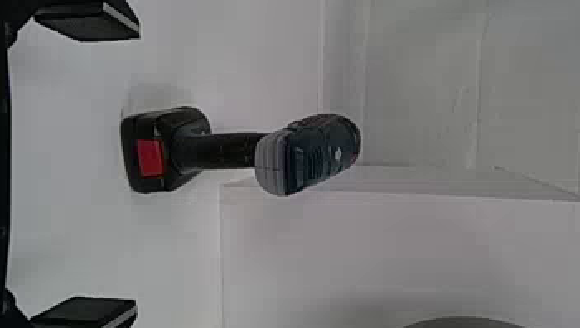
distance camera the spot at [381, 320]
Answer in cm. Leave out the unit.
39.4
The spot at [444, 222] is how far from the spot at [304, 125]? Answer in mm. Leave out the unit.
208
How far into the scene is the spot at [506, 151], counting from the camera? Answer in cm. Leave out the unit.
86.4
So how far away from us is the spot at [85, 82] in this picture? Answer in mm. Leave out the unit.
255
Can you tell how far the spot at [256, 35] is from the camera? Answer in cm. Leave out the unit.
54.5
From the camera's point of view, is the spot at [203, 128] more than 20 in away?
No
